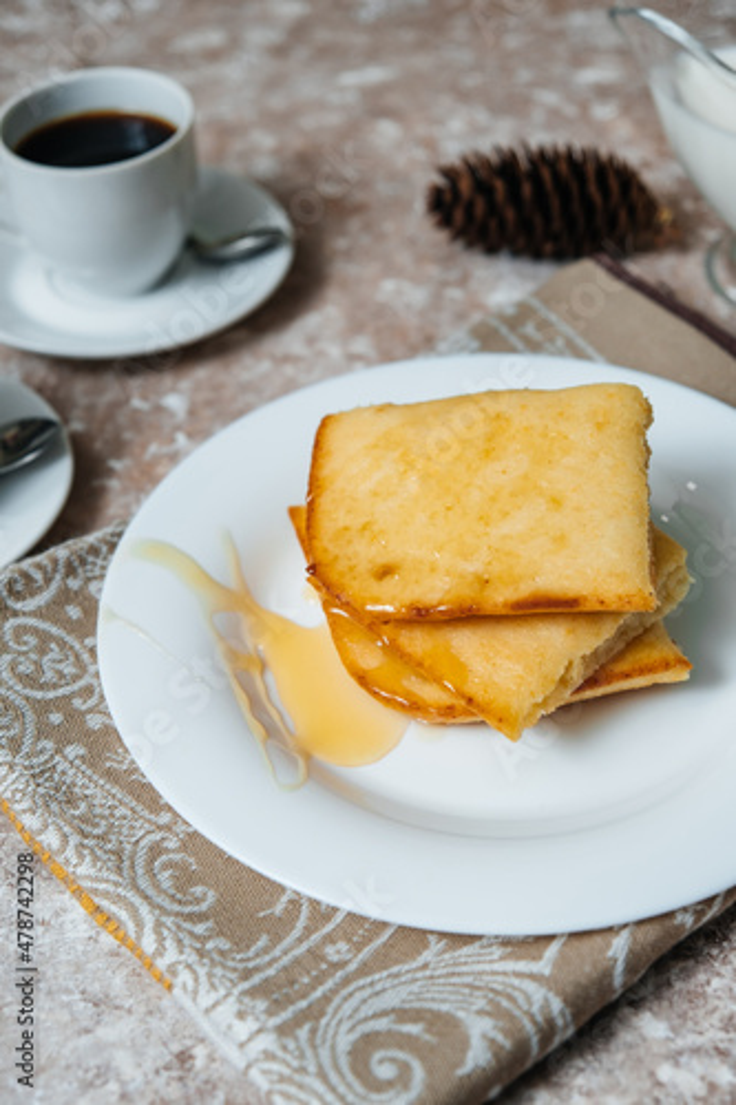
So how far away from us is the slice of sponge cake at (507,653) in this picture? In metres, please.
0.534 m or so.

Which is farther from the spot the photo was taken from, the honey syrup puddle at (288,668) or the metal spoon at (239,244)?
The metal spoon, it's more distant.

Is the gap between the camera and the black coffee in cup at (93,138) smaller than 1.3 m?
Yes

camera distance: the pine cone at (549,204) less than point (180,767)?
No

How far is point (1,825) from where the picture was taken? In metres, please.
Maybe 0.557 m.

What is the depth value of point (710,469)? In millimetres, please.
It's about 611 mm away.

